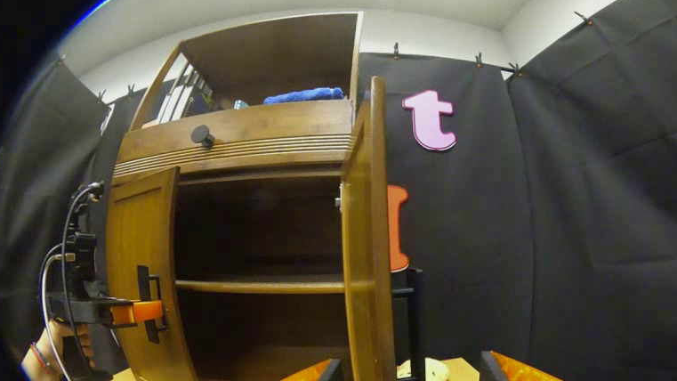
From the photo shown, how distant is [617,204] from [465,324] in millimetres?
693

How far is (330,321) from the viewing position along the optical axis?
30.45 inches

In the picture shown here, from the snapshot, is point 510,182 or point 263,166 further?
point 510,182

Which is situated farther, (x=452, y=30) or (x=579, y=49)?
(x=452, y=30)

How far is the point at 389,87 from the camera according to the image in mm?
1102

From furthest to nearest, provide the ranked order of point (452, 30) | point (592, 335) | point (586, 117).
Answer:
1. point (452, 30)
2. point (586, 117)
3. point (592, 335)

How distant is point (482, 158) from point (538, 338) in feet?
2.626

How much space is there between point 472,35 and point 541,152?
3.363 feet

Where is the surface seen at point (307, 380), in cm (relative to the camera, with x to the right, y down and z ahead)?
(-2.1, 9.9, 10.7)

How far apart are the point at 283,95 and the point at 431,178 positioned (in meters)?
0.608

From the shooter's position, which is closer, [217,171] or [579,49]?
[217,171]

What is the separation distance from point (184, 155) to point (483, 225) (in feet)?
3.064

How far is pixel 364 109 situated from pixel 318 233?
1.989 feet

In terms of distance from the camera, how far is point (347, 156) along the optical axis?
40.8 centimetres

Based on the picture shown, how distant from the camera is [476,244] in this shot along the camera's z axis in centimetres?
88.4

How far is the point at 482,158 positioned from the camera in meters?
0.978

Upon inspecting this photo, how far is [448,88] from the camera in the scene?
1.097 meters

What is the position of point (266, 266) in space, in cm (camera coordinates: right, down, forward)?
(-22.6, 24.9, 81.8)

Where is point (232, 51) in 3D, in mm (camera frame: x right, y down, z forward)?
(-386, -545, 821)

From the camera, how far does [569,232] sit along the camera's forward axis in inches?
27.07

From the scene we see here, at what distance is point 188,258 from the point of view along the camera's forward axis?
81.2 cm

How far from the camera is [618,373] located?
0.317 m

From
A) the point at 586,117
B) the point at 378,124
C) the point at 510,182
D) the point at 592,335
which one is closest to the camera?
the point at 378,124
